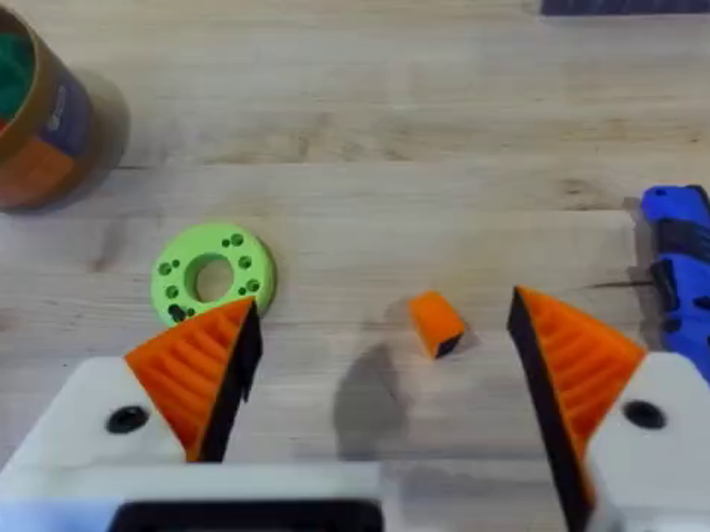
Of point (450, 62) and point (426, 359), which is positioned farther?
point (450, 62)

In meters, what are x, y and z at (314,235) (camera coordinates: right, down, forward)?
(-0.032, -0.024, 0.427)

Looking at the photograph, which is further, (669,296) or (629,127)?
(629,127)

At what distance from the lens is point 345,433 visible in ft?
1.27

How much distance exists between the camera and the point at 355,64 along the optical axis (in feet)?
1.52

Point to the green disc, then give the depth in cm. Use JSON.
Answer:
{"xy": [212, 274], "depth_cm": 42.5}

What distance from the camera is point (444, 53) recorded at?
0.46 m

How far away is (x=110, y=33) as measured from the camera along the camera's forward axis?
0.50 metres

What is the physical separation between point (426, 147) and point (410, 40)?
10.2cm

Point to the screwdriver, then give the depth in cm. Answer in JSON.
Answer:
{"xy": [704, 319], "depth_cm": 34.3}

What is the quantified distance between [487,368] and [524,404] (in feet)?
0.11

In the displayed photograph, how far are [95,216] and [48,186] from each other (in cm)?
4.0

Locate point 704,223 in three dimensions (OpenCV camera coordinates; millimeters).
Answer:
(240, -29, 361)

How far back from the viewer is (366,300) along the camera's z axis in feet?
1.34

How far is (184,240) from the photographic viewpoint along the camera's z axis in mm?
416

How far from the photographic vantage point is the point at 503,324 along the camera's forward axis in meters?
0.39

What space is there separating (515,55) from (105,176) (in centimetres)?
35.8

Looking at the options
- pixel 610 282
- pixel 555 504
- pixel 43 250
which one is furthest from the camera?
pixel 43 250

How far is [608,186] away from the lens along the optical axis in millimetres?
411
